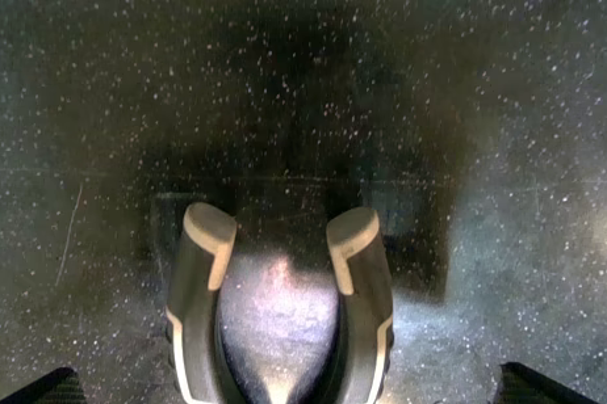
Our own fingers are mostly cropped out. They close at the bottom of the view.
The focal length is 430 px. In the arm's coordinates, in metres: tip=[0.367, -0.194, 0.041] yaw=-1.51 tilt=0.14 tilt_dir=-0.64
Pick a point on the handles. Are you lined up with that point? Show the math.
Handles: pixel (364, 327)
Going straight down, the gripper lands at: (277, 335)
Offset right in the picture: about 0.021 m
Offset up in the picture: about 0.013 m
Picture right, in the arm's axes = (cos(yaw), sin(yaw)) = (cos(-1.51), sin(-1.51)) = (0.061, -0.998)
Picture up, in the arm's axes = (-sin(yaw), cos(yaw)) = (0.998, 0.061)
Move = offset right * picture right + offset up * picture up = 0.021 * (0.061, -0.998) + 0.013 * (0.998, 0.061) = (0.014, -0.020) m
Target = tip + move = (0.367, -0.194) + (0.014, -0.020) = (0.381, -0.214) m
Distance to move = sqrt(0.014^2 + (-0.020)^2) = 0.024 m
Lined up (within 0.02 m)? 0.024 >= 0.02, so no
